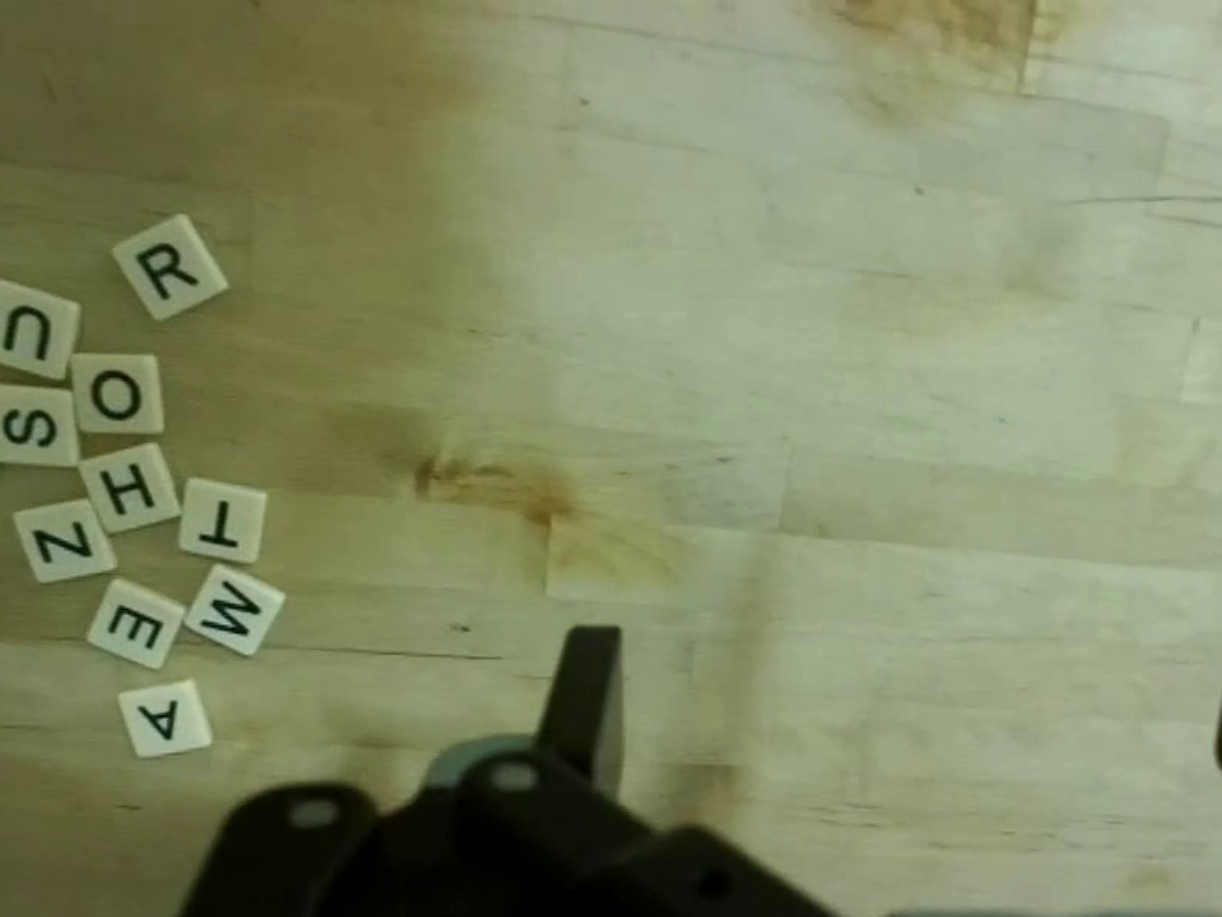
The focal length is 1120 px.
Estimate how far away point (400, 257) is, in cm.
26.7
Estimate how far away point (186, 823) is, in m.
0.30
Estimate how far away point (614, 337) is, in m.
0.28
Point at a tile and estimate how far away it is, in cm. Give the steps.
Pixel: (173, 272)
Edge pixels: (135, 289), (205, 246)
Size in pixels = sqrt((205 - 135)^2 + (289 - 246)^2) = 82 px
True size: about 1.9 cm
Depth = focal length * true size / size in pixels = 1120 * 1.9 / 82 = 26.0 cm
